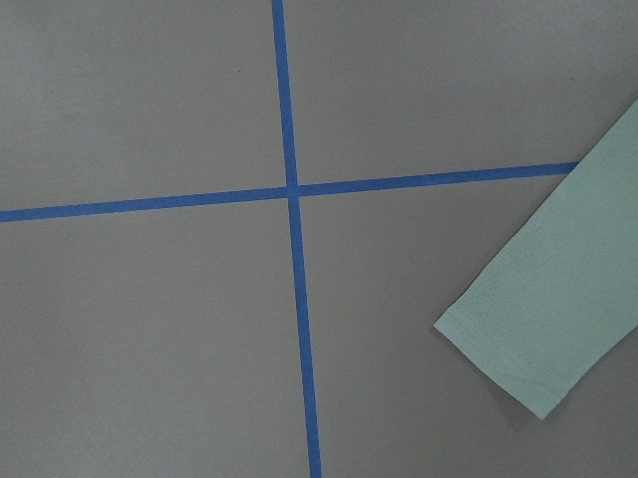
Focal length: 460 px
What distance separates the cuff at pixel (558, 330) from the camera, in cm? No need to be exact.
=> Approximately 40 cm
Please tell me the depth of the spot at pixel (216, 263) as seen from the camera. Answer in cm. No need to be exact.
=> Approximately 41 cm
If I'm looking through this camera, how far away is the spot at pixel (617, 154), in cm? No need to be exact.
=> Approximately 41 cm
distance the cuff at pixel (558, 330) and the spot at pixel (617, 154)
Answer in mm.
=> Approximately 163 mm
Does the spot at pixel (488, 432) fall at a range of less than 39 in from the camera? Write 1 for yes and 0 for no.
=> 1
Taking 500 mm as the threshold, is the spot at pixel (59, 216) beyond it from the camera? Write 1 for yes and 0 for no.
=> 0
